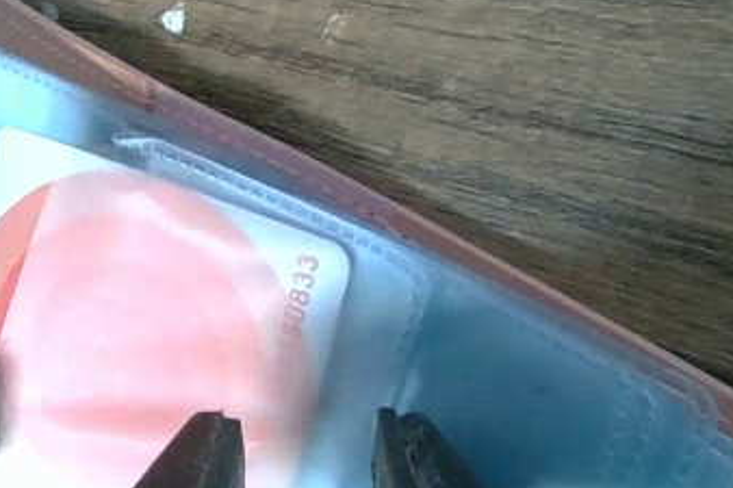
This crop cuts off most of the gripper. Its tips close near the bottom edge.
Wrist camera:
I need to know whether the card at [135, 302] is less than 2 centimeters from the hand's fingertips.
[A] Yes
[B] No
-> [B]
